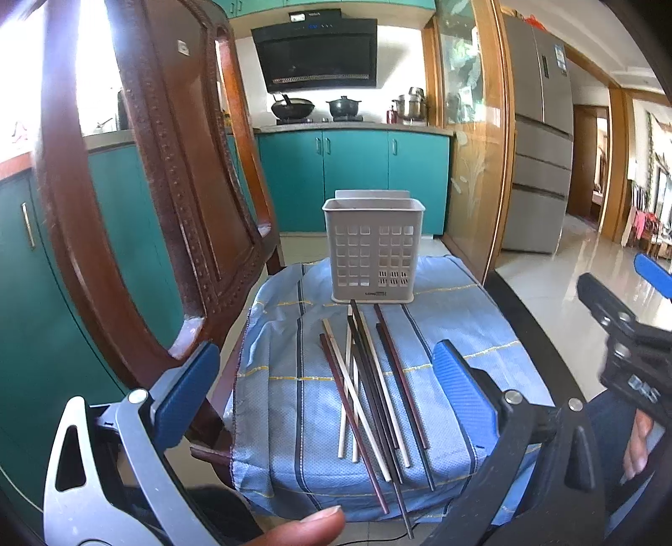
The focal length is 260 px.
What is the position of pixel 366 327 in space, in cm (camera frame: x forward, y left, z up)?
(35.4, -5.8, -7.7)

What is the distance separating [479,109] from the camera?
0.962 m

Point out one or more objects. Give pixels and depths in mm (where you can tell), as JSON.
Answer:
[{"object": "blue cloth", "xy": [454, 336]}, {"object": "grey perforated holder", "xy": [373, 252], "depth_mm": 365}]

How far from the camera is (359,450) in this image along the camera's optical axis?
199 mm

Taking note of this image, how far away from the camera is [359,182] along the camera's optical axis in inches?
60.00

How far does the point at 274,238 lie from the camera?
474 millimetres

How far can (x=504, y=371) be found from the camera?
9.69 inches

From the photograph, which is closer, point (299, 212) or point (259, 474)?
point (259, 474)

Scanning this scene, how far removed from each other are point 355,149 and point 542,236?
57.05 inches

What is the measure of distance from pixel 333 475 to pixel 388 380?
4.98 inches

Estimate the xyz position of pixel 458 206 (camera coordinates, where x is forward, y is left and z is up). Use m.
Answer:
(1.422, -0.832, 0.409)

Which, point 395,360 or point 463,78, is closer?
point 395,360

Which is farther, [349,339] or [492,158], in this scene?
[492,158]

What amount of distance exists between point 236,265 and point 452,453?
1.088 ft

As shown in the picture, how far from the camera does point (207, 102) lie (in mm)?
259

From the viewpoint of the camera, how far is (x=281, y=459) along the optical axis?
0.638 feet

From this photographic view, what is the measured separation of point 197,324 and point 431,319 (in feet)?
1.021

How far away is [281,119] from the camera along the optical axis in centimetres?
152.9
